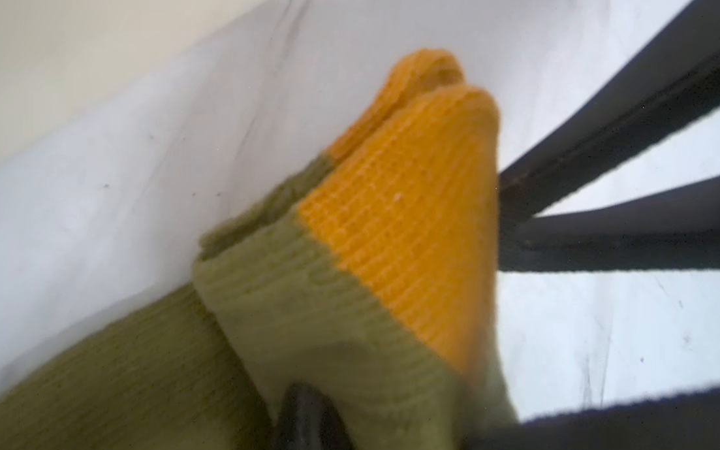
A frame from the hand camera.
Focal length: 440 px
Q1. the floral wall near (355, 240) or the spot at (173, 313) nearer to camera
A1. Not in the image

